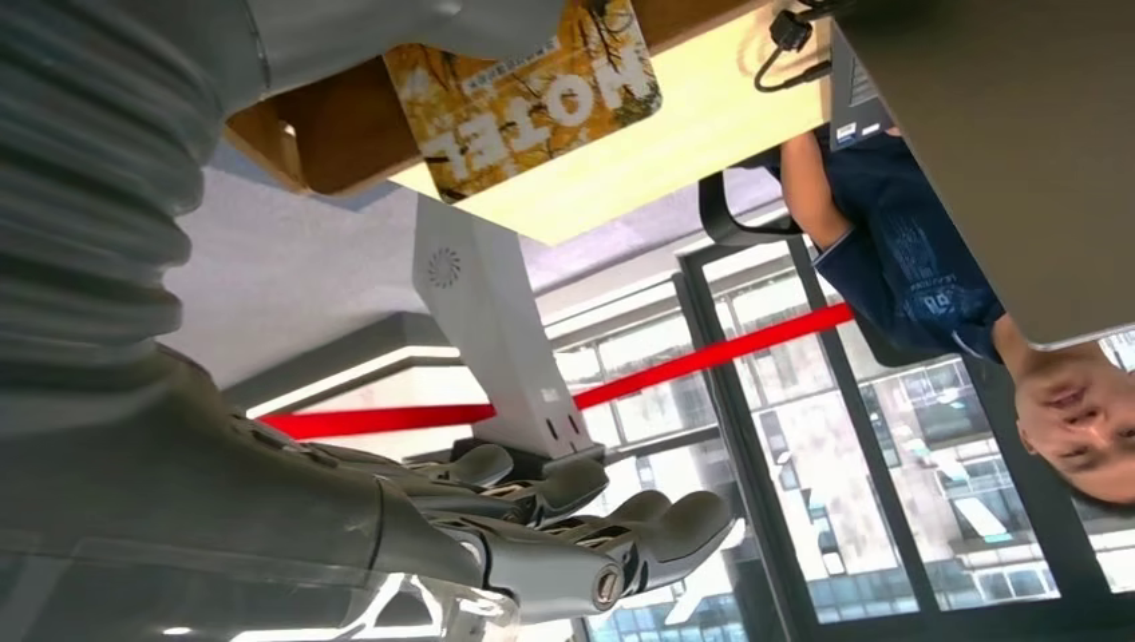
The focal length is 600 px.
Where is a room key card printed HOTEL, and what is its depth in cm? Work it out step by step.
Location: (502, 114)
Edge pixels: (411, 130), (645, 45)
Apparent size = √((645 − 411)² + (130 − 45)²) = 249 px
Real size ≈ 5.5 cm
Distance = focal length × real size / apparent size = 600 × 5.5 / 249 = 13.3 cm
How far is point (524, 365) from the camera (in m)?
1.385
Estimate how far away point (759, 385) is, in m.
3.494
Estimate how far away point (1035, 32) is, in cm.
29.2
